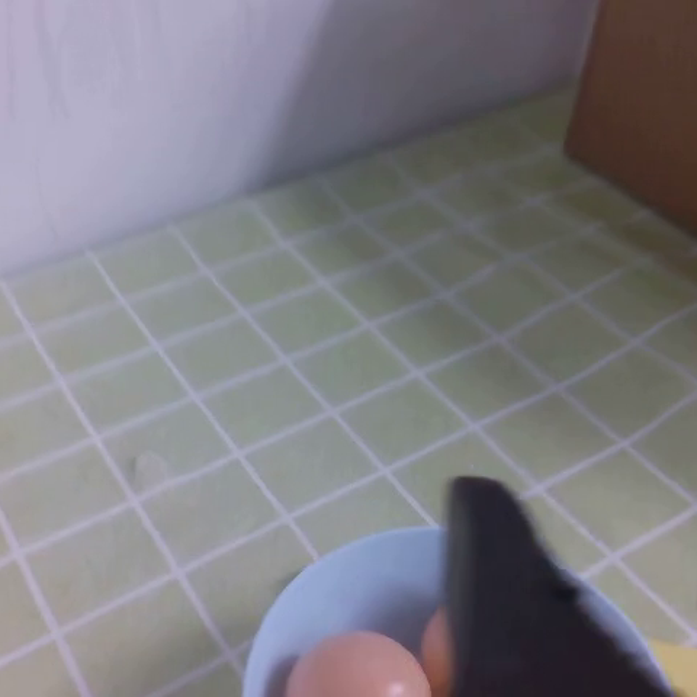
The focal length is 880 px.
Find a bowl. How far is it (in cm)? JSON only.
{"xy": [379, 584], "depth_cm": 28.9}
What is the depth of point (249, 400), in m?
0.420
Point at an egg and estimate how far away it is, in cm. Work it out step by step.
Pixel: (360, 664)
Endpoints: (296, 664), (418, 664)
Size in the image = 418 - 296 = 122 px
Actual size: about 3.8 cm
Depth = focal length * actual size / size in the image = 880 * 3.8 / 122 = 27.4 cm
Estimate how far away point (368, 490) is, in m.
0.378
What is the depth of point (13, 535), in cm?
36.5
